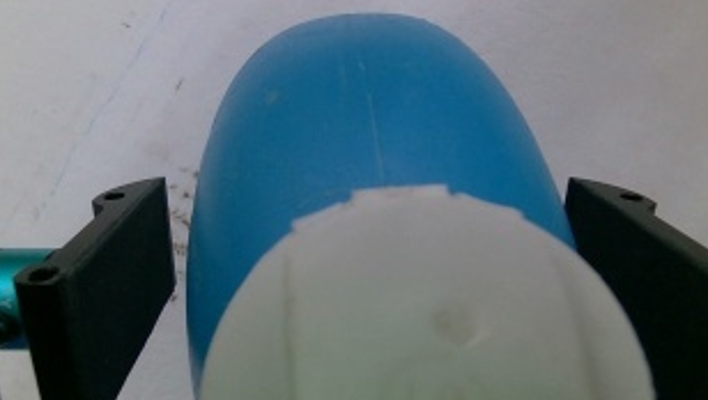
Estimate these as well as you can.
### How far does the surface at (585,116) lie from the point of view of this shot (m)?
0.229 m

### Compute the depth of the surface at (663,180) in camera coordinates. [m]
0.229 m

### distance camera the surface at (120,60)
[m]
0.226 m

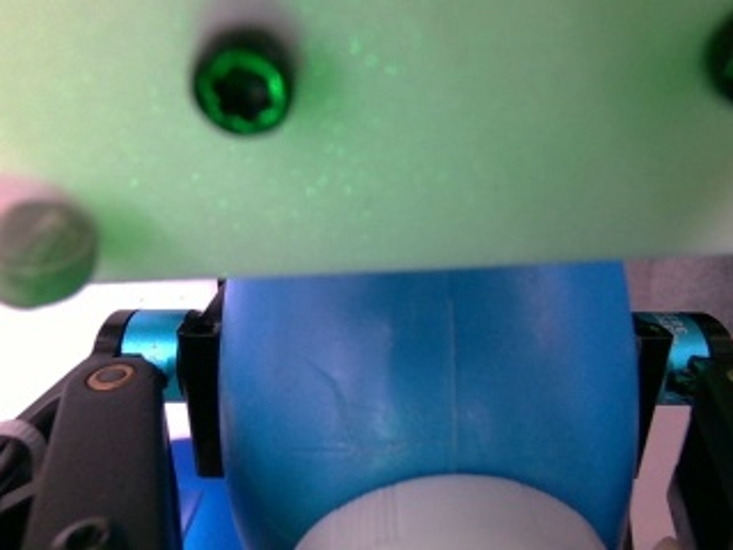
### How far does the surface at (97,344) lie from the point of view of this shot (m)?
0.085 m

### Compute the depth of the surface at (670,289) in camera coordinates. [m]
0.353 m

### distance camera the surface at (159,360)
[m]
0.082 m

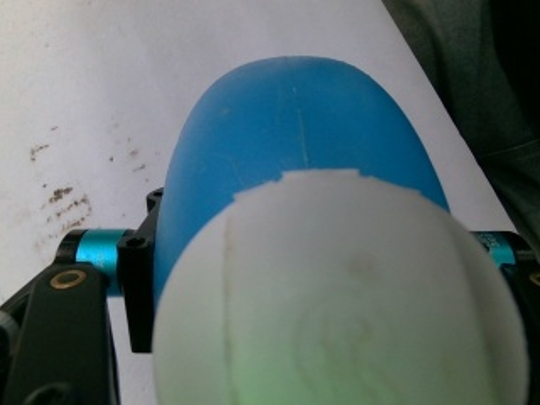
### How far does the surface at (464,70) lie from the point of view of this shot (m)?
0.321 m

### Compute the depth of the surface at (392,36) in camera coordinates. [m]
0.232 m

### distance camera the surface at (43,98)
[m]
0.232 m

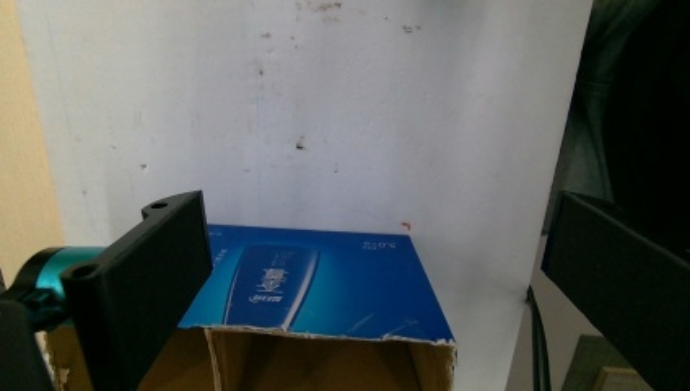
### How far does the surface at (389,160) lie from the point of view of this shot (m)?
0.348 m

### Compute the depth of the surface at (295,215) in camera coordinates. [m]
0.363 m

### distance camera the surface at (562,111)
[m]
0.339 m

